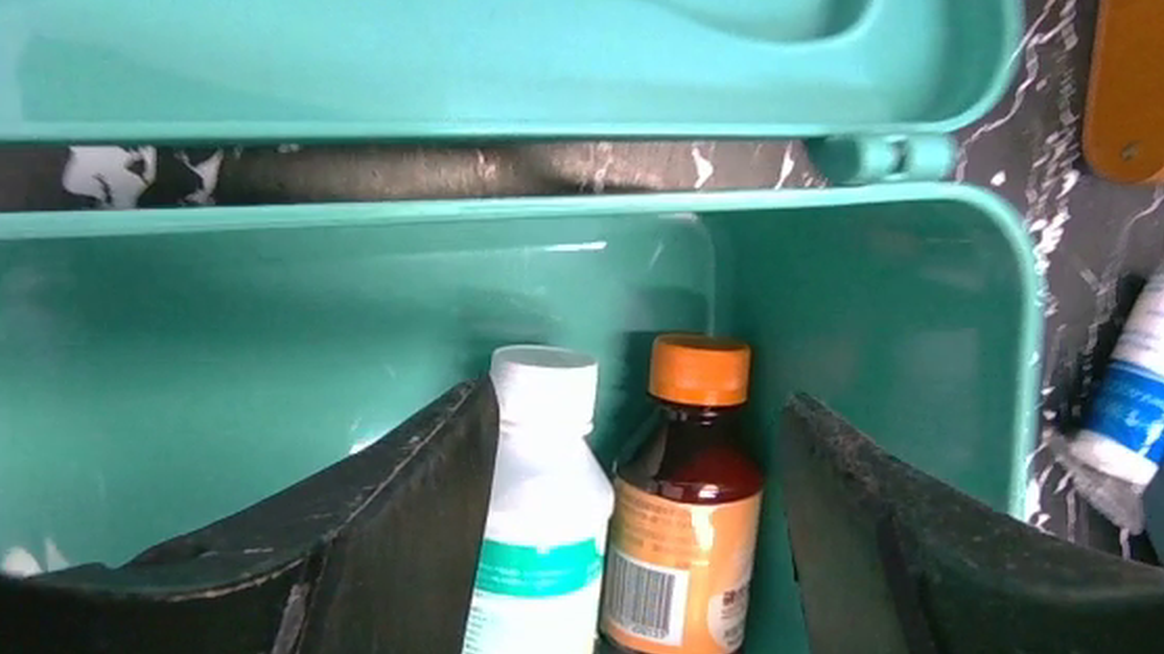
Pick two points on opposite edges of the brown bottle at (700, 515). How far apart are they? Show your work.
Physical span ≈ 4.0 cm
Opposite edges: (617, 505), (756, 523)
Span in pixels = √((756 − 617)² + (523 − 505)²) = 140 px
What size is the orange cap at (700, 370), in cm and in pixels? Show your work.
Physical span ≈ 2.7 cm
Opposite edges: (650, 366), (746, 374)
Span in pixels = √((746 − 650)² + (374 − 366)²) = 96 px
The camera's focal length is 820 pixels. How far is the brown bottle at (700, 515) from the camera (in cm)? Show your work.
Distance from the camera = focal length × physical span ÷ span in pixels = 820 × 4.0 ÷ 140 = 23.4 cm
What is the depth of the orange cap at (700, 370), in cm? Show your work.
Distance from the camera = focal length × physical span ÷ span in pixels = 820 × 2.7 ÷ 96 = 23.1 cm
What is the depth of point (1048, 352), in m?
0.326
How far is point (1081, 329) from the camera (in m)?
0.332
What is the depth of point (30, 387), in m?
0.199
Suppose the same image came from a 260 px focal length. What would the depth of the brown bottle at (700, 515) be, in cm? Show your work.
Distance from the camera = focal length × physical span ÷ span in pixels = 260 × 4.0 ÷ 140 = 7.4 cm
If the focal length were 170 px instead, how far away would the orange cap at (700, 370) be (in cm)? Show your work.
Distance from the camera = focal length × physical span ÷ span in pixels = 170 × 2.7 ÷ 96 = 4.8 cm
